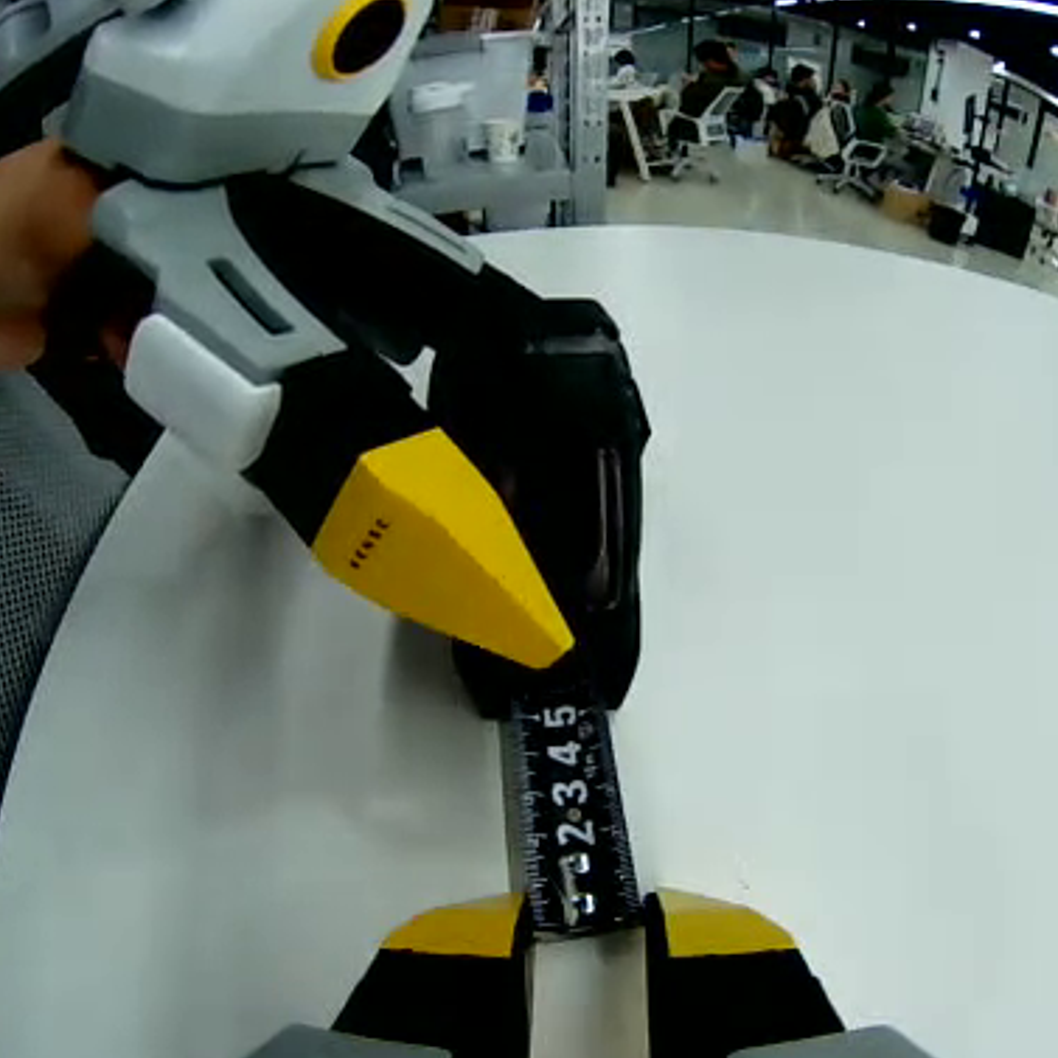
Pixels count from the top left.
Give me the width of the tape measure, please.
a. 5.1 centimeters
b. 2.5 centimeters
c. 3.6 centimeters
b
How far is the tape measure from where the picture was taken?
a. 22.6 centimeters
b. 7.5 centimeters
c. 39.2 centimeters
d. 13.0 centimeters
d
